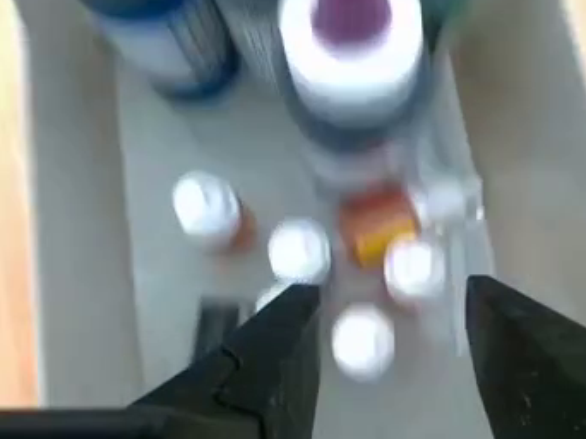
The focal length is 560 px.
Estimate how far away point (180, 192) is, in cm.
16.9
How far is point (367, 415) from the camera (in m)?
0.18
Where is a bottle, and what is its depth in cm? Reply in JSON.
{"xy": [348, 18], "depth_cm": 9.9}
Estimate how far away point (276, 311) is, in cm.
8.7
